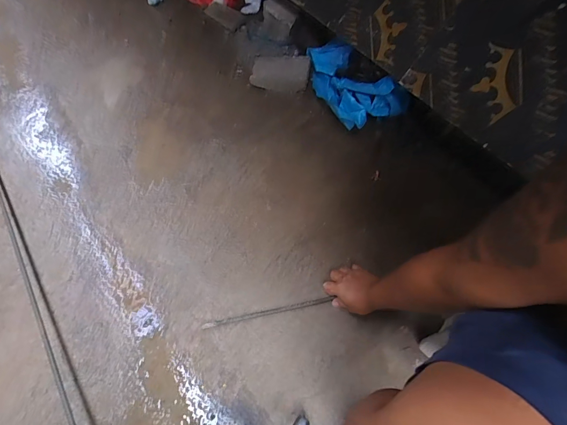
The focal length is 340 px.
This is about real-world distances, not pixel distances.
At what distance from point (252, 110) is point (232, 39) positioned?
37.5 centimetres

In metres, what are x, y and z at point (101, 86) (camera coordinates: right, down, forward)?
(-0.645, -0.445, 1.198)

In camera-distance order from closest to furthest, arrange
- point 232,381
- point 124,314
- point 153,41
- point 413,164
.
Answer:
point 232,381 < point 124,314 < point 413,164 < point 153,41

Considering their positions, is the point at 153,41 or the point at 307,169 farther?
the point at 153,41

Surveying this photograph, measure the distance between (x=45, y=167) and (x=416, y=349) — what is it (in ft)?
3.618

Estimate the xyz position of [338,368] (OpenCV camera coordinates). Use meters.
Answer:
(0.116, 0.330, 0.714)

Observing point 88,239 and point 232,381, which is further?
point 88,239

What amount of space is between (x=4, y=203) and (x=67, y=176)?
176mm

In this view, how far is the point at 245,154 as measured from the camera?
3.309 feet

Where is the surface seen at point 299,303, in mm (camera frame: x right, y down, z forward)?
(37, 209, 772)

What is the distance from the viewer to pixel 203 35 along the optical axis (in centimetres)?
131.8

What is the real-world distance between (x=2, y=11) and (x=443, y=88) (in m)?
1.818

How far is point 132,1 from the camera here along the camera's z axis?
1451 mm

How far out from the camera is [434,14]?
2.640ft

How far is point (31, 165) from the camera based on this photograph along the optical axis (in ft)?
3.252

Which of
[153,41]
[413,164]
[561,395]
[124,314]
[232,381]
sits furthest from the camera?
[153,41]

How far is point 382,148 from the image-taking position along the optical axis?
102.3 cm

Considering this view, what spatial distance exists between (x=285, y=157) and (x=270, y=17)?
56.8cm

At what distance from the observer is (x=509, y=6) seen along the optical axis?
721mm

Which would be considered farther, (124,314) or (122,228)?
(122,228)

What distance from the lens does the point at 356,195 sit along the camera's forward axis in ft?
3.142

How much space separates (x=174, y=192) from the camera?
94.0cm

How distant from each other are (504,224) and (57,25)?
5.735 ft
